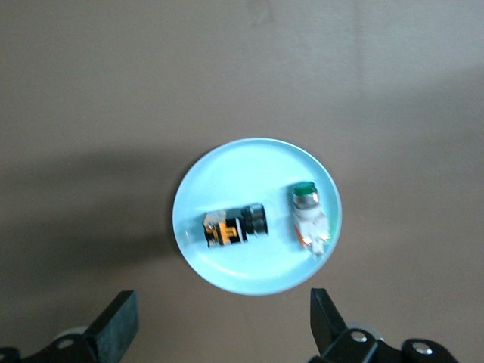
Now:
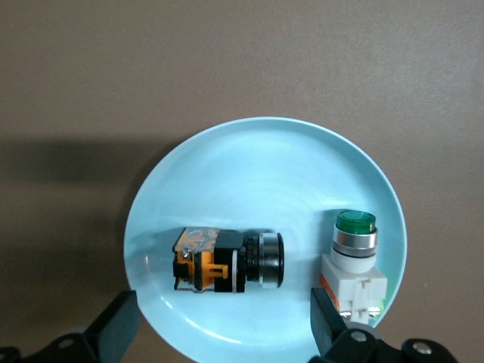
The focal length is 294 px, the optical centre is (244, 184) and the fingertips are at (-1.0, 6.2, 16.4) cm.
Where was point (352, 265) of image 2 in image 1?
[307, 214]
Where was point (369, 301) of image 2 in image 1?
[320, 232]
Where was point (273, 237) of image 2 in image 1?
[258, 207]
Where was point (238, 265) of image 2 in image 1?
[241, 227]
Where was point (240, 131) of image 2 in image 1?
[229, 149]
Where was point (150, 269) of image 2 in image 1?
[190, 239]
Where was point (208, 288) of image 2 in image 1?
[227, 243]
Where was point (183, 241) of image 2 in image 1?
[207, 219]
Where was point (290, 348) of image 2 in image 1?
[283, 274]
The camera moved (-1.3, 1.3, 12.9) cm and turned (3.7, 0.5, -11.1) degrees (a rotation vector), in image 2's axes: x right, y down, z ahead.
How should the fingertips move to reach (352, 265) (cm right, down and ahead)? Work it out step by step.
In image 1: (307, 214)
Lens distortion: small
With the camera's turn undone = (307, 214) rotated by (-3.7, -0.5, 11.1) degrees = (296, 245)
Shift in x = 296 - 352 = -56 px
Pixels from centre = 296 - 244 = 52 px
Depth = (focal length * move right - pixels from centre * move ahead) / shift = (294 * (-1.3) - 52 * 12.9) / (-56) = (-382.2 - 670.8) / (-56) = -1053 / (-56) = 18.8 cm
Right of the camera = (x - centre x) * depth / focal length = (352 - 244) * 18.8 / 294 = 6.9 cm
Down from the camera = (y - centre y) * depth / focal length = (265 - 184) * 18.8 / 294 = 5.2 cm
Offset = (right, down, depth) - fingertips = (6.9, 5.2, 18.8) - (-1.0, 6.2, 16.4) = (7.9, -1.0, 2.4) cm
Between the fingers? no
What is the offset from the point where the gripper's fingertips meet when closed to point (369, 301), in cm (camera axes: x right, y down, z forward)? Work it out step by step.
In image 1: (320, 232)
Lens distortion: small
With the camera's turn undone = (320, 232) rotated by (-3.7, -0.5, 11.1) degrees = (306, 265)
Shift in x = 306 - 369 = -63 px
Pixels from centre = 306 - 244 = 62 px
Depth = (focal length * move right - pixels from centre * move ahead) / shift = (294 * (-1.3) - 62 * 12.9) / (-63) = (-382.2 - 799.8) / (-63) = -1182 / (-63) = 18.8 cm
Right of the camera = (x - centre x) * depth / focal length = (369 - 244) * 18.8 / 294 = 8.0 cm
Down from the camera = (y - centre y) * depth / focal length = (301 - 184) * 18.8 / 294 = 7.5 cm
Offset = (right, down, depth) - fingertips = (8.0, 7.5, 18.8) - (-1.0, 6.2, 16.4) = (9.0, 1.3, 2.4) cm
Between the fingers? no
